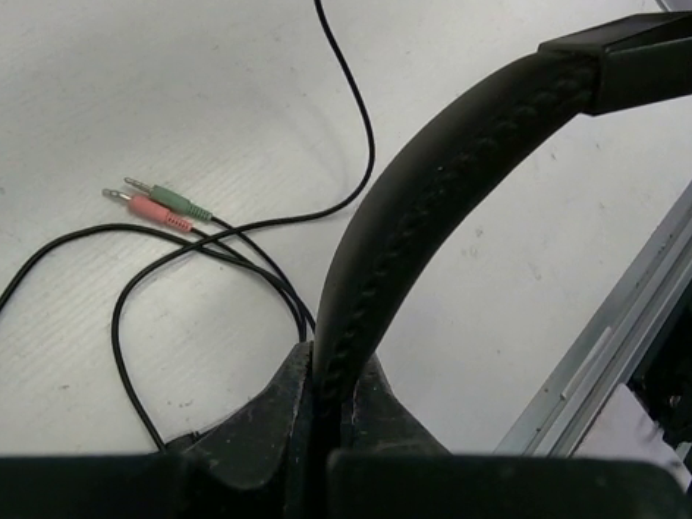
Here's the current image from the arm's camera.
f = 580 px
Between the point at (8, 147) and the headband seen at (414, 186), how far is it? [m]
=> 0.262 m.
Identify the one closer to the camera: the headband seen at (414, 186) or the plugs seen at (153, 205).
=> The headband.
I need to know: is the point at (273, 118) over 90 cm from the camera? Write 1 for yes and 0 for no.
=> 0
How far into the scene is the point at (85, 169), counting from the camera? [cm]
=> 30.0 cm.
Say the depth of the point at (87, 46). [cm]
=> 31.7 cm.
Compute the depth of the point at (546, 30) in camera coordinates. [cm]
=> 46.9 cm.
